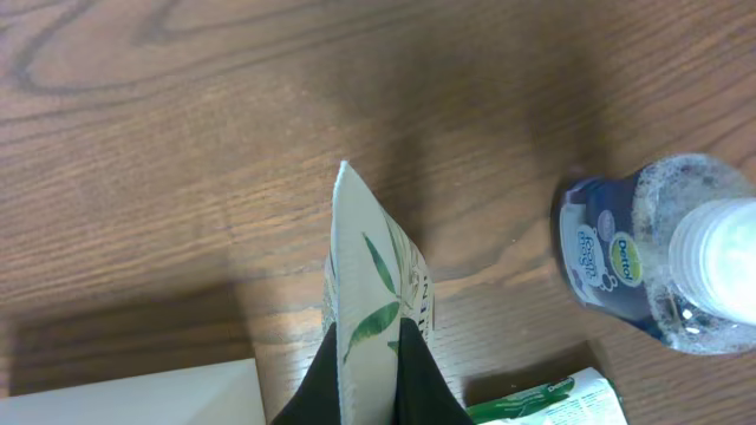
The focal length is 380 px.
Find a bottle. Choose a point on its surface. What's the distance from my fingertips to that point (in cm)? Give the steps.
Where the fingertips would meet: at (373, 351), depth ≈ 9.5 cm
Bottle: at (655, 229), depth ≈ 14.6 cm
Ahead = object depth − fingertip depth = 14.6 − 9.5 = 5.1 cm
Right of the fingertips ≈ 10.8 cm
Down from the fingertips ≈ -2.8 cm
Total distance = √(ahead² + right² + down²) = √(5.1² + 10.8² + (-2.8)²) = 12.3 cm
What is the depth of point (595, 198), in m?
0.191
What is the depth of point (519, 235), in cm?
24.8
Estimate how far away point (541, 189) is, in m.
0.248
